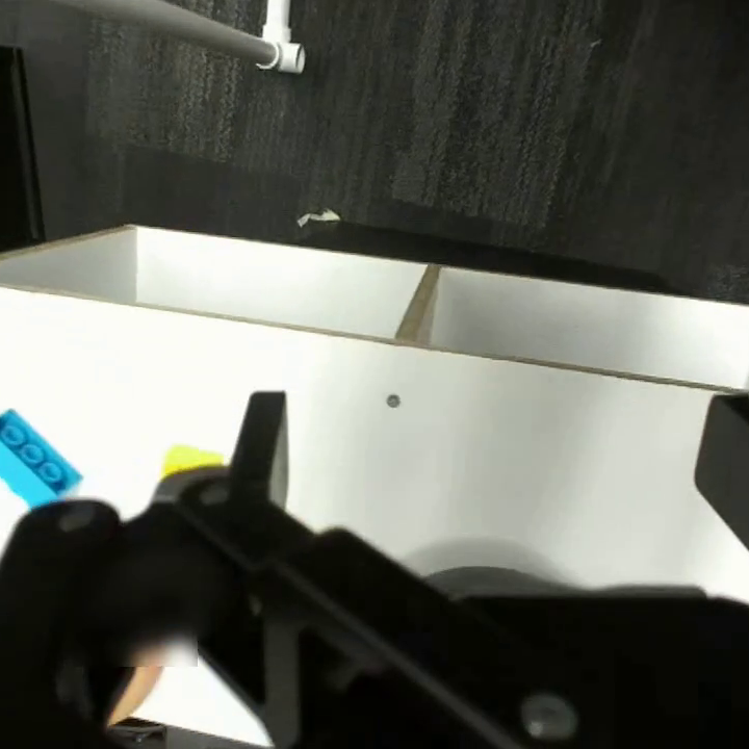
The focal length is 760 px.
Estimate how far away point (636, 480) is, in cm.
42.2
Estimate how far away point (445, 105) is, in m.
1.155
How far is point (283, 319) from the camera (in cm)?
73.6
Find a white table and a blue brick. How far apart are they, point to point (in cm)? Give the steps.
White table: at (329, 384), depth ≈ 44.0 cm
Blue brick: at (25, 455), depth ≈ 46.3 cm
Offset in the image plane ≈ 19.0 cm
Depth offset = 46.3 − 44.0 = 2.3 cm
Total distance = √(offset in the image plane² + depth offset²) = √(19.0² + 2.3²) = 19.1 cm
